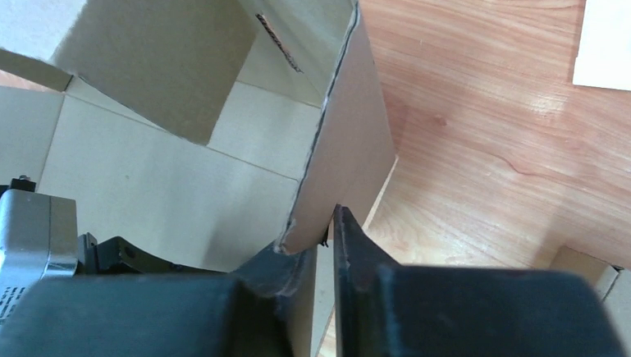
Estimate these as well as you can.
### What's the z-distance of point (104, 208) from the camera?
0.327 m

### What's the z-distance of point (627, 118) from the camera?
0.205 m

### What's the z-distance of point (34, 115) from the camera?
0.360 m

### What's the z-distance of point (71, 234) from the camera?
0.141 m

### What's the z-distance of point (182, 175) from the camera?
0.302 m

